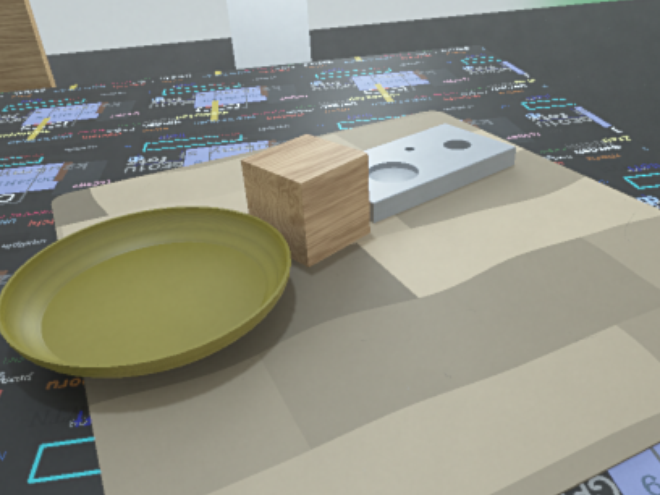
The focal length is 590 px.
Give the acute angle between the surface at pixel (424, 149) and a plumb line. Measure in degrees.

Approx. 90 deg

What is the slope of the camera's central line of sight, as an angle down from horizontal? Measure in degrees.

Approx. 31 deg

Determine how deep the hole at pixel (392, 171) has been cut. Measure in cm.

Approx. 0.4 cm

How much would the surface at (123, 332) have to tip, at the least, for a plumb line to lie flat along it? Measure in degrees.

Approx. 90 deg

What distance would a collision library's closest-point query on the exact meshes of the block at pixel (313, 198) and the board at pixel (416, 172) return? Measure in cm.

Approx. 1.0 cm

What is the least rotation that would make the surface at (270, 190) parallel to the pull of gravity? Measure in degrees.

Approx. 0 deg

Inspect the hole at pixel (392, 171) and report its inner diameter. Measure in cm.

Approx. 3.2 cm

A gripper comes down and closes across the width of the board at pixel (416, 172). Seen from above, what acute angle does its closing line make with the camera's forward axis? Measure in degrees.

Approx. 36 deg

